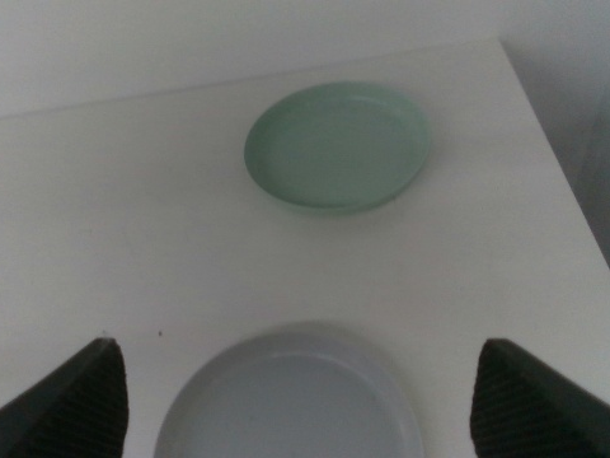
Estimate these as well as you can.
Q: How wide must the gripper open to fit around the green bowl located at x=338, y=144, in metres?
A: roughly 0.185 m
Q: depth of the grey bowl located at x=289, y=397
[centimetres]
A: roughly 41.9 cm
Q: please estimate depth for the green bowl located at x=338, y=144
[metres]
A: roughly 0.594 m
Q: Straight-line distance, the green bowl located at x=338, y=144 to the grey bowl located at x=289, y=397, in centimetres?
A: roughly 28.1 cm
